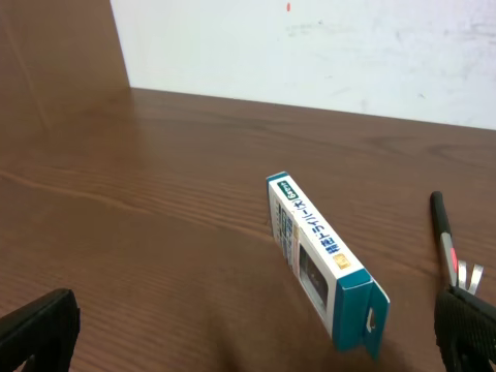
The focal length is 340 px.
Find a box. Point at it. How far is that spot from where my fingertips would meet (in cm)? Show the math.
Where the fingertips would meet: at (265, 305), depth: about 9.5 cm
Box: at (345, 293), depth: about 20.6 cm
Ahead = object depth - fingertip depth = 20.6 - 9.5 = 11.1 cm
Right of the fingertips: about 4.8 cm
Down from the fingertips: about 3.2 cm
Distance = sqrt(ahead^2 + right^2 + down^2) = sqrt(11.1^2 + 4.8^2 + 3.2^2) = 12.5 cm
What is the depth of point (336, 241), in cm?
23.5
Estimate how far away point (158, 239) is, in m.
0.35
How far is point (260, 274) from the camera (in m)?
0.31
